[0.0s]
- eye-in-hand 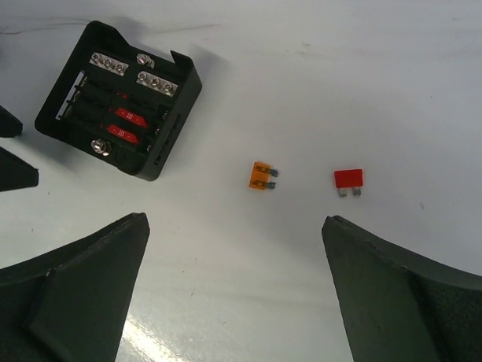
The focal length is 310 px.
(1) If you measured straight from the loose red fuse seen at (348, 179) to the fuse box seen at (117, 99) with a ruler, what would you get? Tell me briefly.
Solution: 17.1 centimeters
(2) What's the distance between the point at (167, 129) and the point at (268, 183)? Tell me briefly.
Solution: I'd say 8.0 centimeters.
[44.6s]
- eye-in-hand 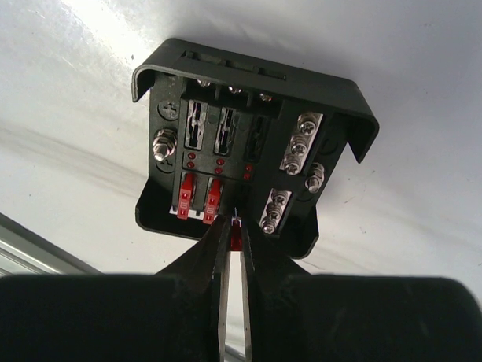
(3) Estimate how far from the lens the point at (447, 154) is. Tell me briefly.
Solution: Close to 15.4 centimeters.
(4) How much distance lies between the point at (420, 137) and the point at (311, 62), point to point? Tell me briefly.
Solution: Approximately 6.7 centimeters.
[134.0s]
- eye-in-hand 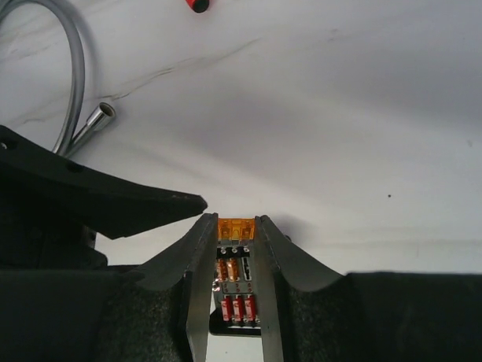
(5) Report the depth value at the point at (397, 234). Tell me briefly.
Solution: The depth is 25.6 centimeters.
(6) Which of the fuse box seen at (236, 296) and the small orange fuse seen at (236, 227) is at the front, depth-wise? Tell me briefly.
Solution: the small orange fuse
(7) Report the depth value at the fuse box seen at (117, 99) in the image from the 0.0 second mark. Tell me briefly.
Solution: 21.5 centimeters from the camera.
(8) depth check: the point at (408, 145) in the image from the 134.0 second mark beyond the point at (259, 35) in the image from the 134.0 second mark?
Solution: no
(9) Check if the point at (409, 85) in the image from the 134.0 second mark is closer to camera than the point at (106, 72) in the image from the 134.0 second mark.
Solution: yes
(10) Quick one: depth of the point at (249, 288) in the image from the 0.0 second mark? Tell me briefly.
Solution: 21.6 centimeters.
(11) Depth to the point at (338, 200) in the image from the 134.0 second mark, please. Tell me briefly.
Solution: It's 27.5 centimeters away.
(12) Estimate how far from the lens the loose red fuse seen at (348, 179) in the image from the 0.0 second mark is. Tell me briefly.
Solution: Depth: 21.8 centimeters.
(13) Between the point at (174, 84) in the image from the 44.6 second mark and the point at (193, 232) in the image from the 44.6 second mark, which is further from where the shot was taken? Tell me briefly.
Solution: The point at (193, 232) in the image from the 44.6 second mark.
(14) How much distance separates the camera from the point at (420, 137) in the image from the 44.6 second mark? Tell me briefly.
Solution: About 14.9 centimeters from the camera.
